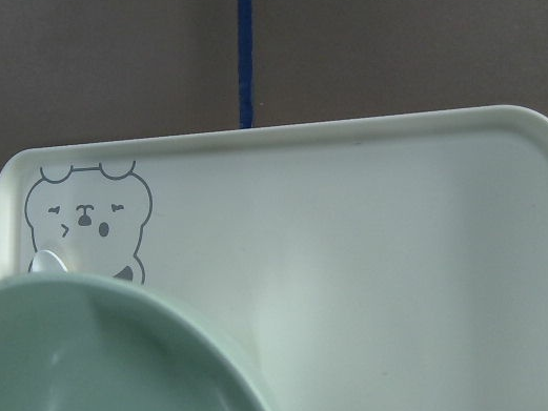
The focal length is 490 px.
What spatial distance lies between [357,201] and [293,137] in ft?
0.184

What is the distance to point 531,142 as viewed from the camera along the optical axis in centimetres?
26.5

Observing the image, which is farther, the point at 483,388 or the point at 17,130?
the point at 17,130

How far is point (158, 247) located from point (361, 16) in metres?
0.197

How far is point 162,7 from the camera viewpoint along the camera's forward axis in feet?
1.142

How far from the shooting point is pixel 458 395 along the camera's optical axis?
0.264 metres

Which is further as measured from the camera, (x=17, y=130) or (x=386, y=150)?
(x=17, y=130)

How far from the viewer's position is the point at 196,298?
0.316 m

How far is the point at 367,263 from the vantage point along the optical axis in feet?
0.935

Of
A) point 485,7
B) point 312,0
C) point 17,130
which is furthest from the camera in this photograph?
point 17,130

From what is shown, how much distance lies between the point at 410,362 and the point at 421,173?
0.106 m

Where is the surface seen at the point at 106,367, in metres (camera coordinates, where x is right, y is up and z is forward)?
(-0.069, -0.067, 0.196)

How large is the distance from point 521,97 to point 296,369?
0.199 metres

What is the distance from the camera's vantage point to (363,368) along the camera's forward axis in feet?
0.918

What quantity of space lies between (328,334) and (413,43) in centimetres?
17.8

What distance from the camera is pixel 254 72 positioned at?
12.64 inches

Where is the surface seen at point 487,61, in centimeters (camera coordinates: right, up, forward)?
(11.8, 8.0, 27.8)

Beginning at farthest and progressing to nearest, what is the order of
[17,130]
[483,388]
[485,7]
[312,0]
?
[17,130] → [312,0] → [485,7] → [483,388]

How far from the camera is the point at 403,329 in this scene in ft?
0.904

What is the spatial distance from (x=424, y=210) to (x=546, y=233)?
0.061m

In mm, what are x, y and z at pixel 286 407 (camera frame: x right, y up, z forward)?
(8, -121, 290)

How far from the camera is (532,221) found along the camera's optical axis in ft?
0.859

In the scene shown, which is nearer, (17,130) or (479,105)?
(479,105)
